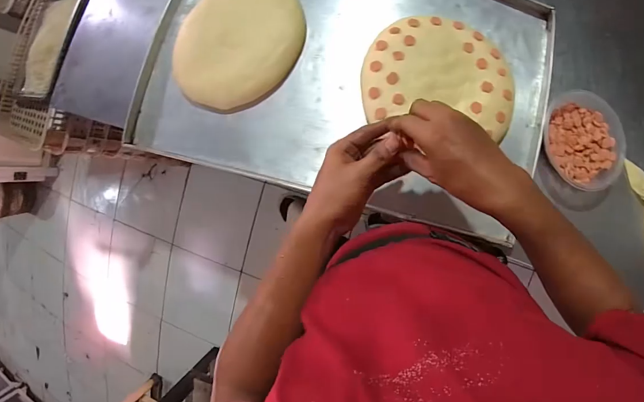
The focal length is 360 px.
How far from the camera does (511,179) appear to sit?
0.308 m

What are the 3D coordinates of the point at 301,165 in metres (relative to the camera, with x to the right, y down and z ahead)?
(-0.033, -0.057, 0.569)

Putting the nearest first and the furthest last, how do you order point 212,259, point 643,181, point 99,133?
point 643,181, point 99,133, point 212,259

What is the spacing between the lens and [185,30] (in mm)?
541

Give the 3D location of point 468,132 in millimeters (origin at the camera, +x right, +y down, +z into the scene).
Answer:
(146, -72, 331)

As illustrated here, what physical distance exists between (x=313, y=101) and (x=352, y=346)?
0.412 meters

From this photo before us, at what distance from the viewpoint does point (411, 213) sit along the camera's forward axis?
0.522 meters

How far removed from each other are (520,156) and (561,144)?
8.1cm

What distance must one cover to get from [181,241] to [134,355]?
0.789 m

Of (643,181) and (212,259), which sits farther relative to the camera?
(212,259)

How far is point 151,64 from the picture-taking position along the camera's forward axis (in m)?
0.598

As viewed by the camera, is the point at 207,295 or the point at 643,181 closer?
the point at 643,181

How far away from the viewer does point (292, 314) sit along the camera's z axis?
1.225 feet

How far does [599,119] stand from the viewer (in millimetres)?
455

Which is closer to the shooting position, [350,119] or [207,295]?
[350,119]

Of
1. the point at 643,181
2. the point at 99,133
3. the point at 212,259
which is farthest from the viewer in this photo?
the point at 212,259

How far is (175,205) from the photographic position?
60.44 inches

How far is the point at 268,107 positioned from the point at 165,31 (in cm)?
29.4

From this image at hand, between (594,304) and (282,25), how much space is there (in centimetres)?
58.7

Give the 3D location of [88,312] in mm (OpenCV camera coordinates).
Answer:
(-1366, 584, 1640)

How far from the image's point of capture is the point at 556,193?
1.632 ft

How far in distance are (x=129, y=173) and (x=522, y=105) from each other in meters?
1.702

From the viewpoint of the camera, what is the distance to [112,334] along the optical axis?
5.300 feet
